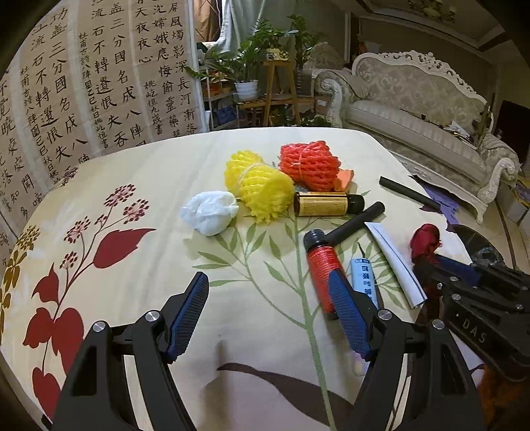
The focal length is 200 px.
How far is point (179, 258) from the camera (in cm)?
16.9
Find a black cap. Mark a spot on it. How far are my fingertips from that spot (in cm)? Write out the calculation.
Where the fingertips would meet: pixel (267, 276), depth: about 13.1 cm
Black cap: pixel (315, 238), depth: about 16.1 cm
Forward = object depth - fingertip depth = 16.1 - 13.1 = 3.0 cm
Right of the fingertips: about 3.9 cm
Down from the fingertips: about -2.2 cm
Total distance = sqrt(forward^2 + right^2 + down^2) = sqrt(3.0^2 + 3.9^2 + (-2.2)^2) = 5.4 cm
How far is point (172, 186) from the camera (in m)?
0.250
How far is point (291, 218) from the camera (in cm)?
20.1
